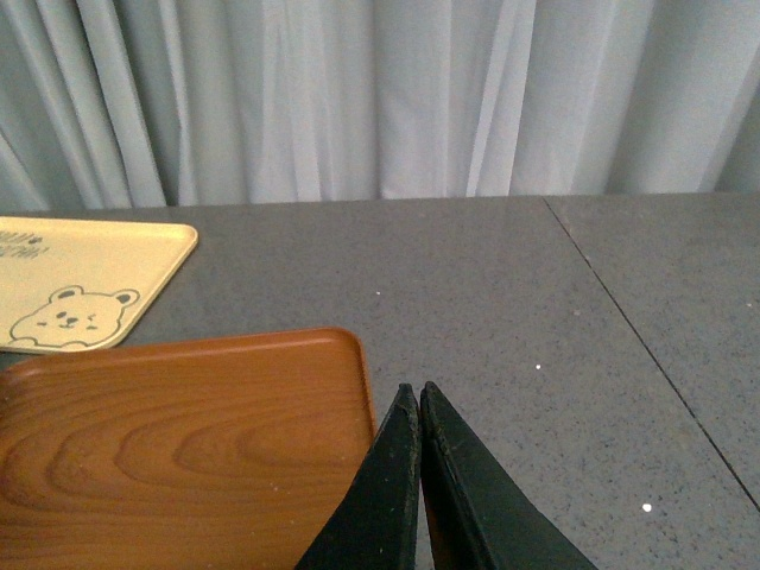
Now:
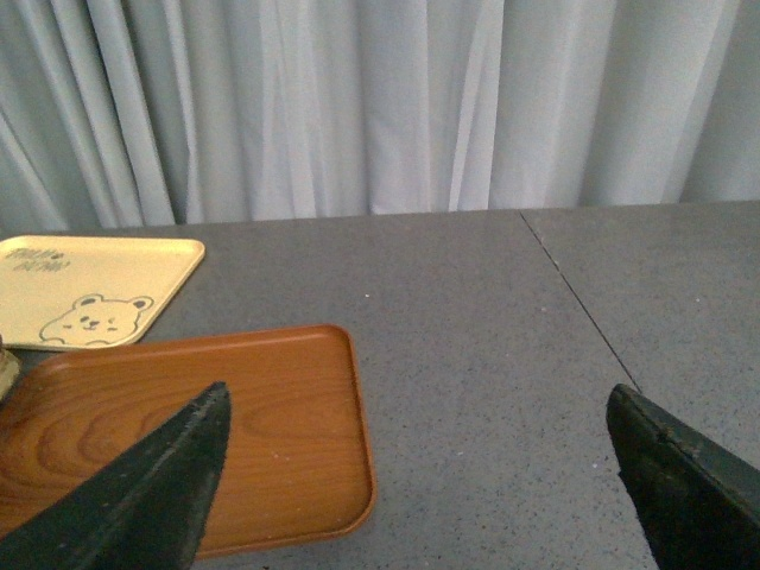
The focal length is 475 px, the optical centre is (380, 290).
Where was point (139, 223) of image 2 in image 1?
[126, 204]
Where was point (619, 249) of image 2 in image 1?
[656, 244]
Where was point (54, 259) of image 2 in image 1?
[30, 244]
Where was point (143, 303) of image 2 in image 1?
[127, 297]
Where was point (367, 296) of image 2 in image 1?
[378, 293]
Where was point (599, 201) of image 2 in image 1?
[631, 186]
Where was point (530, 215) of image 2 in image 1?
[556, 203]
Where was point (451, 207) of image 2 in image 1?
[469, 191]
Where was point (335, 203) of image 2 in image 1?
[342, 184]
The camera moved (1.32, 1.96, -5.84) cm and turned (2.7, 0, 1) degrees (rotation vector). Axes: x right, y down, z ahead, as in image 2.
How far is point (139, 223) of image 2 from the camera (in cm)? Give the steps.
Same point in image 1: (126, 204)
Lens distortion: small
Corrected for the turn = (126, 204) rotated by (-2.7, 0, -1) degrees = (127, 231)
Shift in x = 127 - 139 = -12 px
Pixels from centre = 127 - 380 = -253 px
Depth = (focal length * move right - pixels from centre * move ahead) / shift = (475 * 1.32 - (-253) * (-5.84)) / (-12) = (627 - 1477.52) / (-12) = -850.52 / (-12) = 70.9 cm
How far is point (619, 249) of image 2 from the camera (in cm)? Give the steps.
Same point in image 1: (656, 244)
Lens distortion: small
Corrected for the turn = (656, 244) rotated by (-2.7, 0, -1) degrees = (654, 262)
Shift in x = 654 - 619 = 35 px
Pixels from centre = 654 - 380 = 274 px
Depth = (focal length * move right - pixels from centre * move ahead) / shift = (475 * 1.32 - 274 * (-5.84)) / 35 = (627 - (-1600.16)) / 35 = 2227.16 / 35 = 63.6 cm
